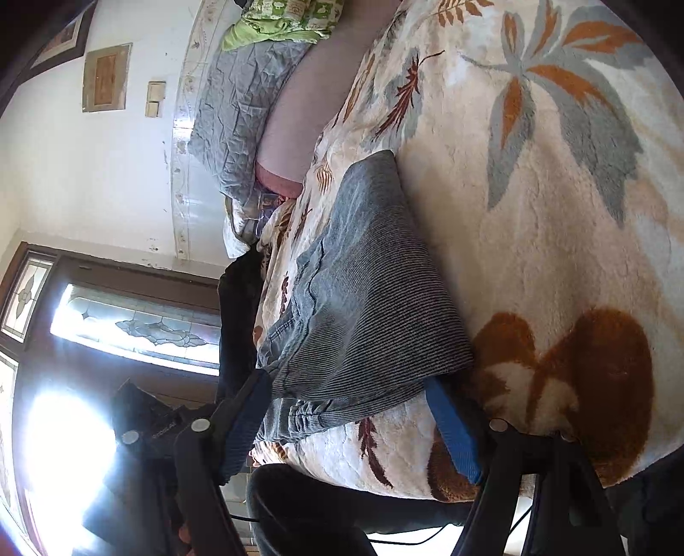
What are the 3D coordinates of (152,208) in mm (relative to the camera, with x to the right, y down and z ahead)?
(-1033, -498, 1057)

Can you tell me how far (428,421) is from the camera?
119mm

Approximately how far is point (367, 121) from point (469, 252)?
0.262 metres

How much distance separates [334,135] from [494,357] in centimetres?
48.3

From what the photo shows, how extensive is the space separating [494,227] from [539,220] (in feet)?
0.076

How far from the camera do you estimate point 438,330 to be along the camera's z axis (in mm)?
107

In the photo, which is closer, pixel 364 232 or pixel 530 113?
pixel 530 113

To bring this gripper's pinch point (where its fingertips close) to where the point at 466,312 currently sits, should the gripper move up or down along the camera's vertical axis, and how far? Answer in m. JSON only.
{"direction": "up", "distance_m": 0.032}

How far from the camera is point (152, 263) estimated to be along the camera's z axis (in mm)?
1313

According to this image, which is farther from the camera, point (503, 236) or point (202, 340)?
point (202, 340)

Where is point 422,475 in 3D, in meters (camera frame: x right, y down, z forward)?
(0.042, 0.096, 0.118)

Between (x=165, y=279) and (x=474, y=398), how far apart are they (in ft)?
5.561

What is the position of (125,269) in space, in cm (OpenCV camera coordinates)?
(-137.7, -20.2, 120.5)

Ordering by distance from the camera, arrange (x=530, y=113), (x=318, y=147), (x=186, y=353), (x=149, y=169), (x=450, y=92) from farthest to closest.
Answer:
(x=186, y=353) → (x=149, y=169) → (x=318, y=147) → (x=450, y=92) → (x=530, y=113)

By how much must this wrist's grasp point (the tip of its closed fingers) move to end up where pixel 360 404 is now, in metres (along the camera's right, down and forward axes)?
(0.007, 0.023, 0.014)

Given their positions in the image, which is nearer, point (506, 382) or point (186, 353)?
point (506, 382)

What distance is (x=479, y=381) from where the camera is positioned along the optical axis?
9.5 centimetres

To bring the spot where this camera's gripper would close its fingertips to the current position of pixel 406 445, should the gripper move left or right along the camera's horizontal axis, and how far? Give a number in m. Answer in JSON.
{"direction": "right", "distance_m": 0.033}

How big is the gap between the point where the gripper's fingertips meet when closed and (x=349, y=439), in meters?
0.096

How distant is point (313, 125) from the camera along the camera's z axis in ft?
1.895

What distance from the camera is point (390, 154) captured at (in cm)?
19.4

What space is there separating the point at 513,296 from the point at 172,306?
161.4 cm

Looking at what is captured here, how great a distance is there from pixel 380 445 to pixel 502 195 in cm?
16.1

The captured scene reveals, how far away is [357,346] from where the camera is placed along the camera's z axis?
0.136 meters

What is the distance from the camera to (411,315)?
11.7 cm

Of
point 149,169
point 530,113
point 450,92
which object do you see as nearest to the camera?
point 530,113

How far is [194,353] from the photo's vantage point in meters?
1.239
